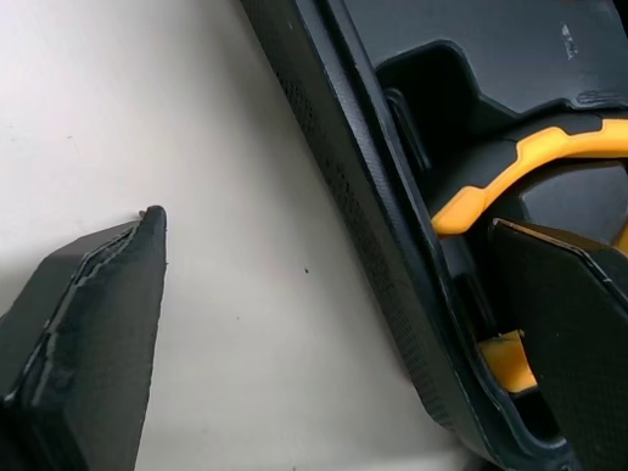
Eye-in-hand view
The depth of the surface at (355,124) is 0.086 metres.
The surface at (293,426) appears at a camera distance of 0.111 metres.
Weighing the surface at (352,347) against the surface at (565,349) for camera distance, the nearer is the surface at (565,349).
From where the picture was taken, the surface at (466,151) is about 0.103 metres away.
